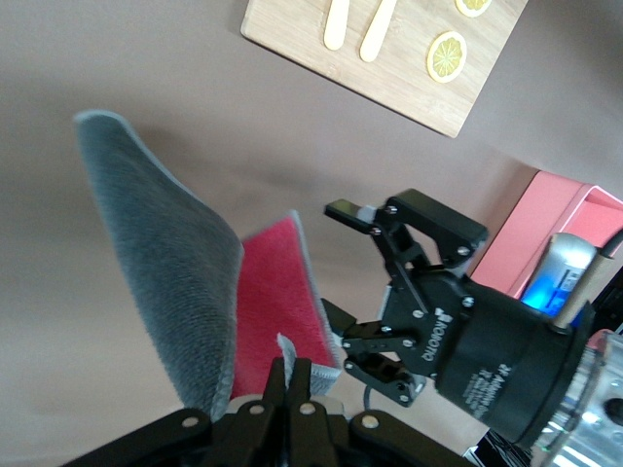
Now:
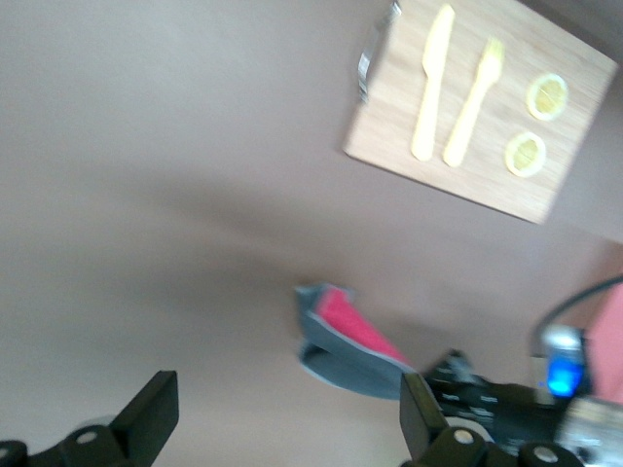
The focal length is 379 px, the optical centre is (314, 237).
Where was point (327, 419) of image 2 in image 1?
hidden
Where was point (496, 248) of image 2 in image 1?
[410, 163]
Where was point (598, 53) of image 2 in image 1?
out of view
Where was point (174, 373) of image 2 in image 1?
on the gripper
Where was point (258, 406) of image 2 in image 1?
hidden
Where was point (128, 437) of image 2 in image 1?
on the gripper
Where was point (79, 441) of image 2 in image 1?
on the gripper
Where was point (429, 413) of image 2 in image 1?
on the gripper
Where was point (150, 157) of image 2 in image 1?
out of view
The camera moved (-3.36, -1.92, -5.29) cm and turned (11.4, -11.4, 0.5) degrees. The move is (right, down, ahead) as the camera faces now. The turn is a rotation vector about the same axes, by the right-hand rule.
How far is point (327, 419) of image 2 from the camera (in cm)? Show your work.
In image 1: hidden, so can't triangulate
Depth ≈ 61.5 cm
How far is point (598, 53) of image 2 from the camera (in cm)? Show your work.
In image 1: out of view, so can't triangulate
Depth ≈ 48.6 cm
